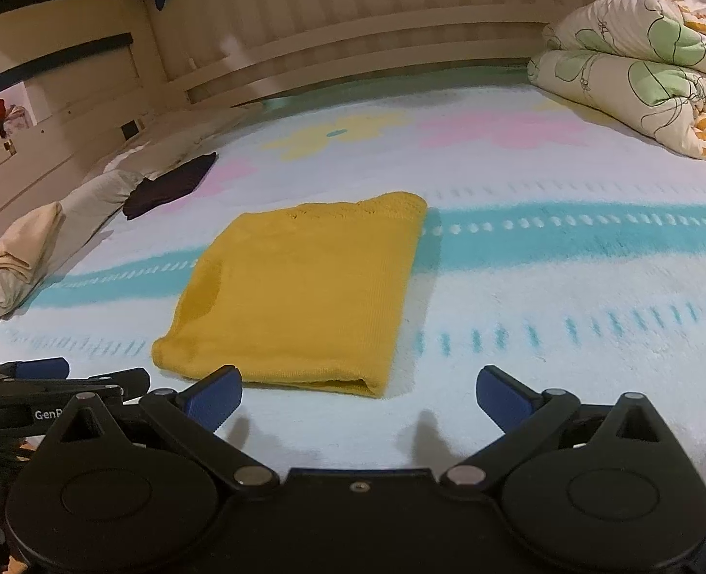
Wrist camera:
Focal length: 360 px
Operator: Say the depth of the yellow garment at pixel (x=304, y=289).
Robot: The camera is 0.268 m from the yellow garment at pixel (x=304, y=289).
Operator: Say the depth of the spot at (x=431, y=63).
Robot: The camera is 1.065 m from the spot at (x=431, y=63).
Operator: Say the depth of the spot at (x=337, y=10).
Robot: The camera is 1.011 m from the spot at (x=337, y=10).
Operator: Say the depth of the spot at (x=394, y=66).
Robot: The camera is 1.092 m from the spot at (x=394, y=66).
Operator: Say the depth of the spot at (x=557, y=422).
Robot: The camera is 0.070 m from the spot at (x=557, y=422).
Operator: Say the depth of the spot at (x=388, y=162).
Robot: The camera is 0.518 m from the spot at (x=388, y=162).
